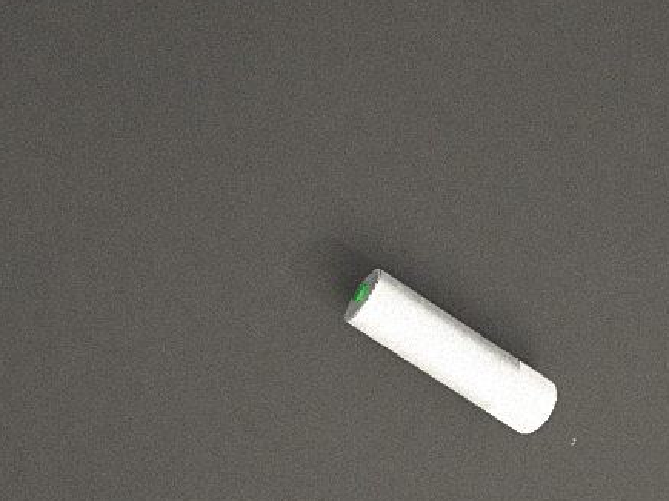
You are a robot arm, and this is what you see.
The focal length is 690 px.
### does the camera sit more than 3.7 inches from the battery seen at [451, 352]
yes

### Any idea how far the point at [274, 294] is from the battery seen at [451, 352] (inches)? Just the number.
2.2

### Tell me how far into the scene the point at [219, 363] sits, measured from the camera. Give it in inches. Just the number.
8.5

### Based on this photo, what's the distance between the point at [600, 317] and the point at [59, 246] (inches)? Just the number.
6.6

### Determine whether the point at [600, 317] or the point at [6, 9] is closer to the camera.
point at [6, 9]

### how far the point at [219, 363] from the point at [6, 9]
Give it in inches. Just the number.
4.7

